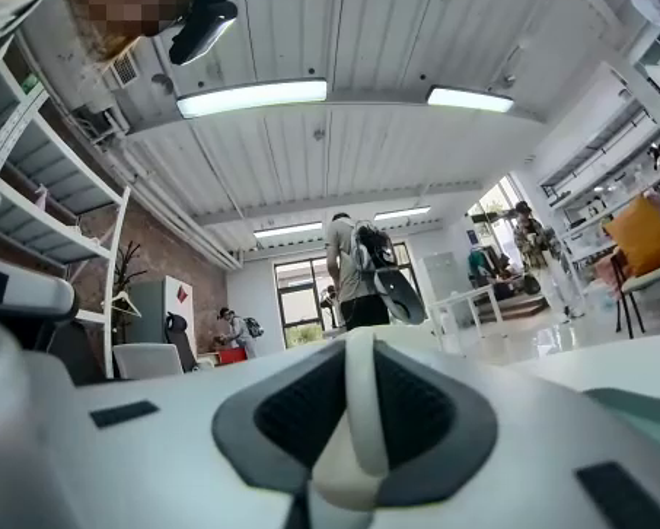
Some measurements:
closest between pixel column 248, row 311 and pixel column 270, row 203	pixel column 270, row 203
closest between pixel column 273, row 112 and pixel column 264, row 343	pixel column 273, row 112
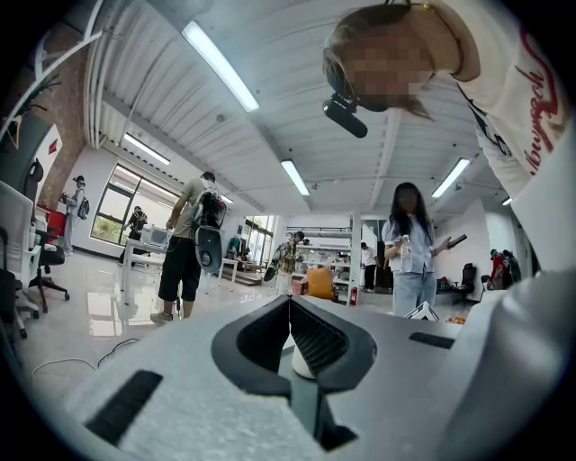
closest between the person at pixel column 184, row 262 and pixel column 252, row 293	the person at pixel column 184, row 262
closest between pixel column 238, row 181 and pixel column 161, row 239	pixel column 161, row 239
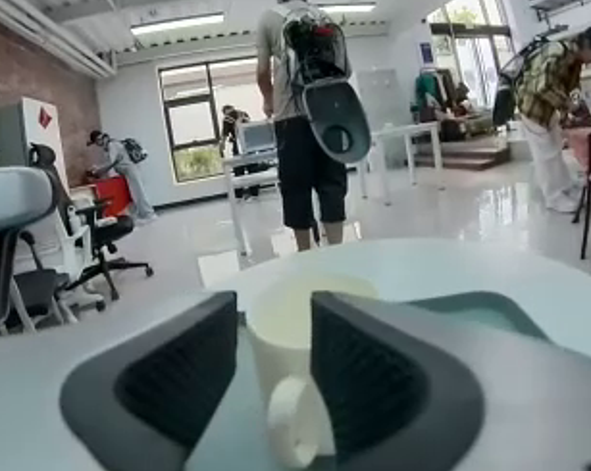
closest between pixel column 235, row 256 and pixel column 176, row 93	pixel column 235, row 256
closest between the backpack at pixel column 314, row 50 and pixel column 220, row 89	the backpack at pixel column 314, row 50
